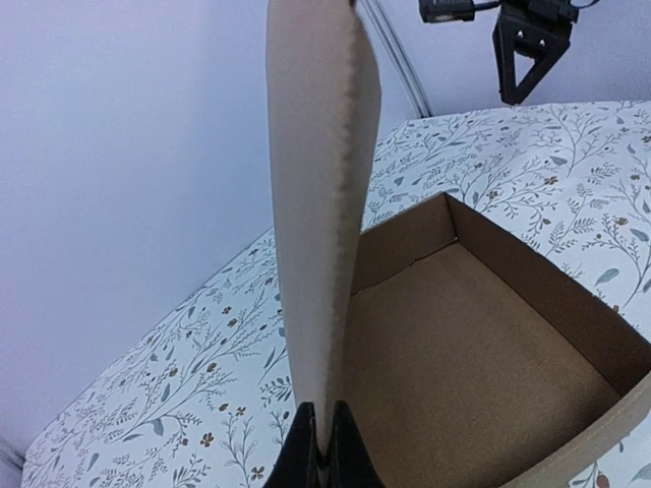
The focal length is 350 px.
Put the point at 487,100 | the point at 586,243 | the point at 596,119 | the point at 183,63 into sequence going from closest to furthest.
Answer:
the point at 586,243 < the point at 596,119 < the point at 183,63 < the point at 487,100

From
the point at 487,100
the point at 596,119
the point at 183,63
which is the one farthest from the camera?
the point at 487,100

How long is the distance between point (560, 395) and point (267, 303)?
13.82 inches

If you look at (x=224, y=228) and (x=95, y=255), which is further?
(x=224, y=228)

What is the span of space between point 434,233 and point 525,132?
287 mm

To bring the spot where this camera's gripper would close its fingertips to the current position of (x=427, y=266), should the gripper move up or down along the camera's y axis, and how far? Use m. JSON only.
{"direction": "up", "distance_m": 0.024}

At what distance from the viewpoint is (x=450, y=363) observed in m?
0.235

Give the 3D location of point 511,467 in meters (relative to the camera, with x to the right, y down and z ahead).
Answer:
(0.108, 0.131, 0.149)

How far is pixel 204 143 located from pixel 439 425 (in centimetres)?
54.0

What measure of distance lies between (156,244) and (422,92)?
691 mm

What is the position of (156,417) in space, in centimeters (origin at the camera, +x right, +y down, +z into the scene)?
(-19.9, 21.3, 34.4)

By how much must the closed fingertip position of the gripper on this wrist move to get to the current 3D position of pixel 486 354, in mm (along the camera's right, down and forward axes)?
(119, 31, 131)

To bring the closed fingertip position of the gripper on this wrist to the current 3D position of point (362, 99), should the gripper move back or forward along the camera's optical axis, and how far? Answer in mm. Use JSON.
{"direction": "back", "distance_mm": 42}

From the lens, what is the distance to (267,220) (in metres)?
0.646

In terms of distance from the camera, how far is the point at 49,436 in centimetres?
40.7

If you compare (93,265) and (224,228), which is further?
(224,228)

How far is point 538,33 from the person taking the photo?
0.731ft

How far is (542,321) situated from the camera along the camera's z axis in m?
0.215

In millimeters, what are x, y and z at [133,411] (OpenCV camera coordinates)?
(-250, 228, 373)

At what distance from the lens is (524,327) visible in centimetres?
22.2

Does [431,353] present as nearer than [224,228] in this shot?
Yes

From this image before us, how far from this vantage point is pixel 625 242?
22.2 cm

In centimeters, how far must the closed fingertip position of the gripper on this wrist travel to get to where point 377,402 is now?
16.7

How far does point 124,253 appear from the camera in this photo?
1.673ft

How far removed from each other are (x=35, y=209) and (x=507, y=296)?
631mm

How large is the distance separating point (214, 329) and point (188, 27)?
0.507 m

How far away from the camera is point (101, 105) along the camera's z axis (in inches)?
17.79
